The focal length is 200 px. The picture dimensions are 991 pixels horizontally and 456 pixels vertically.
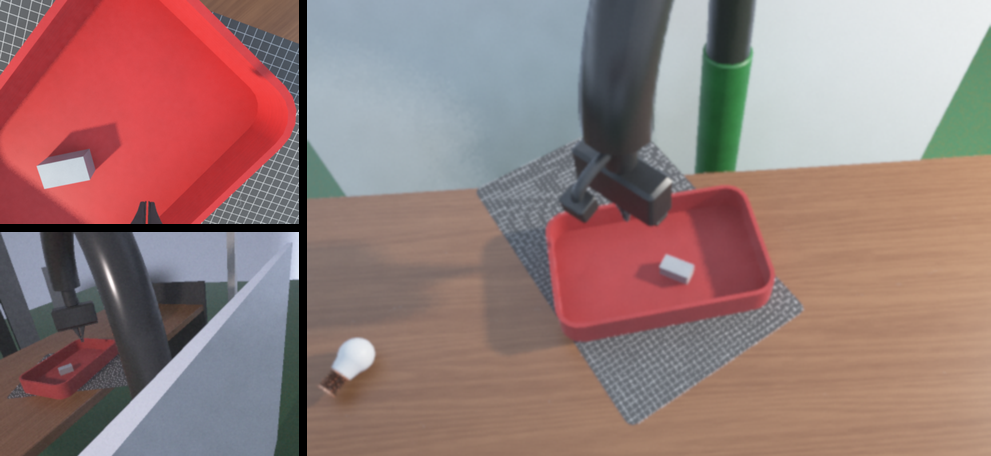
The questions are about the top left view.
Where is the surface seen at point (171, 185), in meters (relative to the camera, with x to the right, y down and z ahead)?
(0.022, 0.071, 0.196)

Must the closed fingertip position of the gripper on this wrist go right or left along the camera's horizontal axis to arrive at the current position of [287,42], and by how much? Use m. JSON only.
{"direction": "right", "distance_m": 0.120}

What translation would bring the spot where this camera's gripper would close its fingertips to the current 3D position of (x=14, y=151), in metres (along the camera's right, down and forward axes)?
(-0.126, -0.013, 0.079)

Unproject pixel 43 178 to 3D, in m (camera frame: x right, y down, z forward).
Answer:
(-0.092, 0.057, 0.175)

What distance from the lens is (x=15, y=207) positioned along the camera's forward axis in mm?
201

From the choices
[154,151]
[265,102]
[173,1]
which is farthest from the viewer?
[154,151]

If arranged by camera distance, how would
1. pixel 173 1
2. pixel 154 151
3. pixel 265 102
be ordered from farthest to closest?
pixel 154 151 > pixel 265 102 > pixel 173 1

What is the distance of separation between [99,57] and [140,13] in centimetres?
5.0

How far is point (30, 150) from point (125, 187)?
0.316 feet

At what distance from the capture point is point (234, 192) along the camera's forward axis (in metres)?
0.200

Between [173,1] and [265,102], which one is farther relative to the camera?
[265,102]

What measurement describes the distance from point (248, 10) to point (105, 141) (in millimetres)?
169

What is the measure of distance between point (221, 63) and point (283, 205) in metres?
0.156

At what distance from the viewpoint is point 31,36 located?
0.434ft

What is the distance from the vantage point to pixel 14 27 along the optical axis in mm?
173

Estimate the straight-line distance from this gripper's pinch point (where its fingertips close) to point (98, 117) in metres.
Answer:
0.097

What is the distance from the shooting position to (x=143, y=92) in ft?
0.589

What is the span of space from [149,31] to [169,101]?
0.062 m

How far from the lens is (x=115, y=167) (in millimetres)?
192

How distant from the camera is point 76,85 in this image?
0.586 feet

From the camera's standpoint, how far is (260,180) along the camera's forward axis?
198 mm

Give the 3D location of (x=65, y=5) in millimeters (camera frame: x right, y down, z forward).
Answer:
(-54, -69, 132)

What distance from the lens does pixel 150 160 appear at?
191mm

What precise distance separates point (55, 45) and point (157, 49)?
0.269 ft
